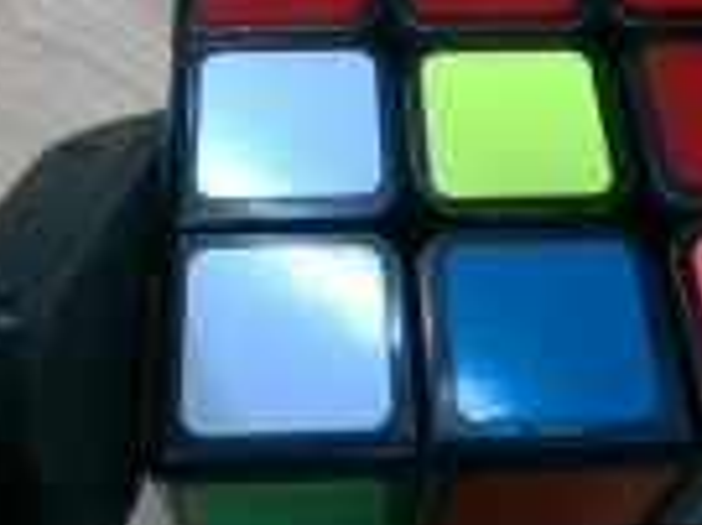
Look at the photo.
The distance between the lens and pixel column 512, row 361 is 7.4 centimeters.
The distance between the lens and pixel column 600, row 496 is 7.7 centimeters.
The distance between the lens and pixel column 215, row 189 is 8.0 centimeters.
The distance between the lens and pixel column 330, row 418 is 7.3 centimeters.
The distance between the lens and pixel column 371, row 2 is 8.9 centimeters.
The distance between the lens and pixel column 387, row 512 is 7.9 centimeters.
